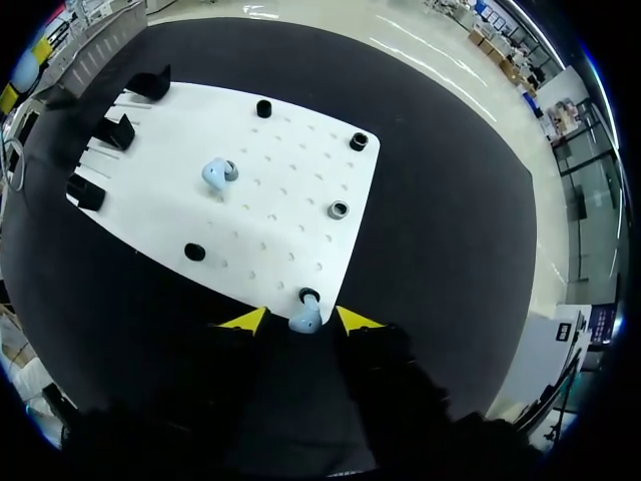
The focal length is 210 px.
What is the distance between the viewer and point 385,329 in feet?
0.28

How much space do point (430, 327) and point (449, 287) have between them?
0.136 ft

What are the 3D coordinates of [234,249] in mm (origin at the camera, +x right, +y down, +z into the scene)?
(-50, 10, 138)

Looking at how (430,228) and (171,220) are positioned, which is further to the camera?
(430,228)

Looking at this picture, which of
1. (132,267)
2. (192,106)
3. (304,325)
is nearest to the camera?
(304,325)

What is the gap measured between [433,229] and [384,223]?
5.3 centimetres

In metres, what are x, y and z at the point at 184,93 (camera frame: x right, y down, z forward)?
(-0.120, -0.136, 0.146)

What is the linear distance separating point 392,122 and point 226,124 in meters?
0.15

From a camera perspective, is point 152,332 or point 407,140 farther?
point 407,140

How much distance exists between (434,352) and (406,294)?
7.4 cm

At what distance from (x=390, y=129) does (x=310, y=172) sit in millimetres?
96

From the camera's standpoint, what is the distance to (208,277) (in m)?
0.13

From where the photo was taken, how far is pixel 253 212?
0.467 ft

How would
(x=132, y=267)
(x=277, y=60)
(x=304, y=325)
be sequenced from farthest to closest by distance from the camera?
(x=277, y=60)
(x=132, y=267)
(x=304, y=325)

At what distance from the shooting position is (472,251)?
17.2cm

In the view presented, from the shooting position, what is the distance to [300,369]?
0.13m

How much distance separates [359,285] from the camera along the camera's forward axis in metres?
0.15

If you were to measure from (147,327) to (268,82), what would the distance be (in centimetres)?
24.0

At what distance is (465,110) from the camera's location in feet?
0.69

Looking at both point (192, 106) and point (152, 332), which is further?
point (192, 106)

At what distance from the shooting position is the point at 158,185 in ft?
0.44

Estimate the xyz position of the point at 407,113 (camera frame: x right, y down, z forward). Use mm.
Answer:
(105, -129, 183)

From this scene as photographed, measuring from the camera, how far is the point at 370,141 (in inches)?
6.49
